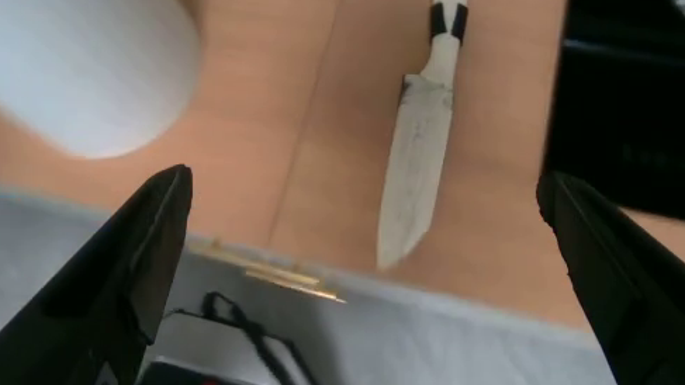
range the surface at (31, 44) to the surface at (483, 307) ... 350 millimetres
est. distance the surface at (262, 121) to the surface at (432, 30) ... 169 millimetres
viewer distance to the surface at (538, 250) ... 357 millimetres
the surface at (432, 30) observed depth ... 402 millimetres
the surface at (455, 145) depth from viewpoint ... 385 millimetres
